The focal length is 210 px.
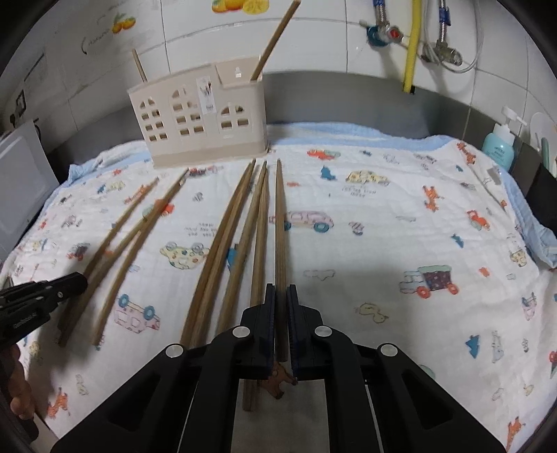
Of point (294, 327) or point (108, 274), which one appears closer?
point (294, 327)

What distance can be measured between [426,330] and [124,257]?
267 mm

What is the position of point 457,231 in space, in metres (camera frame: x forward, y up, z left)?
(0.167, 0.006, -0.189)

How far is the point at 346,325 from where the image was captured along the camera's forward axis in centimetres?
12.4

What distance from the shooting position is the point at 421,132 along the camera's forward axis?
0.336 m

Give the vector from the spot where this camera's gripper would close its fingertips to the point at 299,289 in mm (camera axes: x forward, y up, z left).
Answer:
(16, 0, -14)

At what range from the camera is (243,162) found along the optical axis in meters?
0.272

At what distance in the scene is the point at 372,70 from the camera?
27.9 centimetres

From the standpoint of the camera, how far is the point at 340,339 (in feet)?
0.237

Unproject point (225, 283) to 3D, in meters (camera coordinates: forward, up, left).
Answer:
(0.151, -0.034, 0.038)

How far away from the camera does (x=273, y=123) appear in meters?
0.352

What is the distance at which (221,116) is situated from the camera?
238 mm

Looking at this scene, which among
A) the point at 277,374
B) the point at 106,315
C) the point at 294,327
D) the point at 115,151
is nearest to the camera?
the point at 294,327

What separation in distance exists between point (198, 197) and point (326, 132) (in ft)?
0.802

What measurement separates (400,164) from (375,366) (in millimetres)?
282

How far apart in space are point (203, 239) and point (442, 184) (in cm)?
30.3

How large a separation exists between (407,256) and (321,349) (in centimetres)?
12.5

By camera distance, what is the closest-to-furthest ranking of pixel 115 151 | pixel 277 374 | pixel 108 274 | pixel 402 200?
pixel 277 374
pixel 108 274
pixel 402 200
pixel 115 151

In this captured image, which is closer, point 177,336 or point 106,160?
point 177,336

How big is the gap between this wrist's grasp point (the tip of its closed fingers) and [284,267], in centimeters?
2.8

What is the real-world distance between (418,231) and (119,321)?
0.902ft

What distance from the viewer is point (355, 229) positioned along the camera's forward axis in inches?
7.08

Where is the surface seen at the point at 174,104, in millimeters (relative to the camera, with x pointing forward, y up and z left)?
(218, 174, 136)

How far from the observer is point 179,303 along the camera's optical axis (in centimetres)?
14.1

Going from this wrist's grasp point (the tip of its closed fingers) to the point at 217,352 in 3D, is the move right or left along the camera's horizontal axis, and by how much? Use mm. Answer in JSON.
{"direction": "left", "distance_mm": 22}

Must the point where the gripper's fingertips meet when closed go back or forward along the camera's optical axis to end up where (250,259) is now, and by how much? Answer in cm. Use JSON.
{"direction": "forward", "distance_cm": 3.5}

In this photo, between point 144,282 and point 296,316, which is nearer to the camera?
point 296,316
